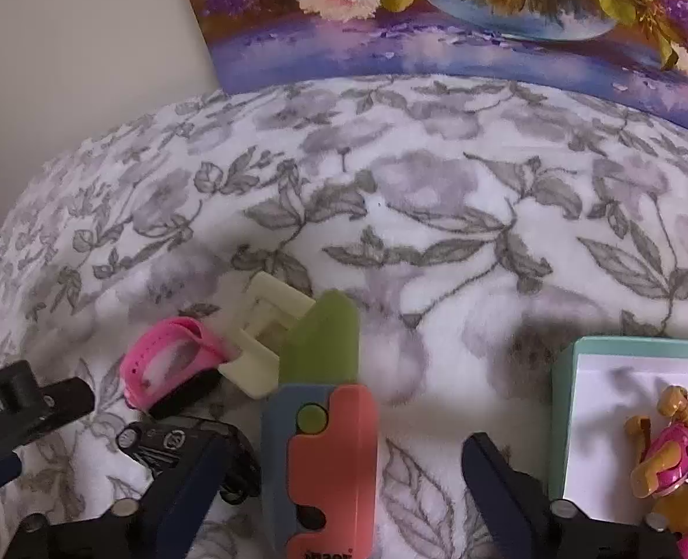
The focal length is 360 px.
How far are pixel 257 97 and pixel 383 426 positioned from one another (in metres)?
0.335

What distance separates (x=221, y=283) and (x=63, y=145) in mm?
602

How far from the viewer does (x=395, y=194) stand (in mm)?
203

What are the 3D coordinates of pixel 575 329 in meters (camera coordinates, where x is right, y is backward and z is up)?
(0.108, -0.141, -0.019)

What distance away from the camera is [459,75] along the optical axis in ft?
0.930

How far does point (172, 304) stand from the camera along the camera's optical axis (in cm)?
20.3

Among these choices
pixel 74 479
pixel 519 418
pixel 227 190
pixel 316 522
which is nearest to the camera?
pixel 316 522

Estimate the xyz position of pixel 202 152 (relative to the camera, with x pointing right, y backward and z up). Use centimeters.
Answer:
(-12.6, -29.4, 11.9)

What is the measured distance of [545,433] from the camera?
0.122 meters

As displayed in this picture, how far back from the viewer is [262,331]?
0.488 ft

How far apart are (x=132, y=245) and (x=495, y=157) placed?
0.270 m

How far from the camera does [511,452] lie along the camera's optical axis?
0.398ft

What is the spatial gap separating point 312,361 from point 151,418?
0.100 meters

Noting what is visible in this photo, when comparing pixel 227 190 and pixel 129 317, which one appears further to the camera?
pixel 227 190

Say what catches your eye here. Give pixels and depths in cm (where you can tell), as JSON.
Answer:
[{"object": "tray", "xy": [565, 393], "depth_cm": 10.8}, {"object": "plush blanket", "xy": [451, 206], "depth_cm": 19.4}, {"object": "black clip", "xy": [183, 445]}, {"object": "pink-and-blue toy knife", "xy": [320, 466], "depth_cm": 10.9}]

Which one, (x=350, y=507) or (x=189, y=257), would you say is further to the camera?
(x=189, y=257)

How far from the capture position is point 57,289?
252mm

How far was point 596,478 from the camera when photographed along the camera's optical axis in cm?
10.3
